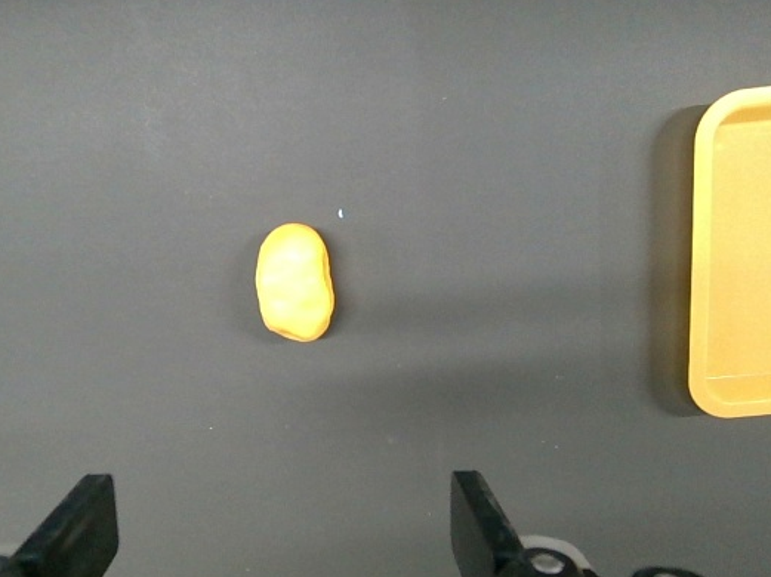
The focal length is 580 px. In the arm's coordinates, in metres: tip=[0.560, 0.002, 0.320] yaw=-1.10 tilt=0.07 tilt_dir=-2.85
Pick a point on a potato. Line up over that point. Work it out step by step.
Potato: at (295, 283)
Where the gripper would land: (312, 316)
Offset right in the picture: about -0.012 m
Offset up in the picture: about 0.026 m
Picture right, in the arm's axes = (cos(yaw), sin(yaw)) = (cos(-1.10), sin(-1.10)) = (0.454, -0.891)
Picture up, in the arm's axes = (-sin(yaw), cos(yaw)) = (0.891, 0.454)
Move = offset right * picture right + offset up * picture up = -0.012 * (0.454, -0.891) + 0.026 * (0.891, 0.454) = (0.018, 0.022) m
Target = tip + move = (0.560, 0.002) + (0.018, 0.022) = (0.578, 0.024) m
Length of the move = sqrt(0.018^2 + 0.022^2) = 0.028 m
Already lined up (within 0.02 m)? 0.028 >= 0.02, so no
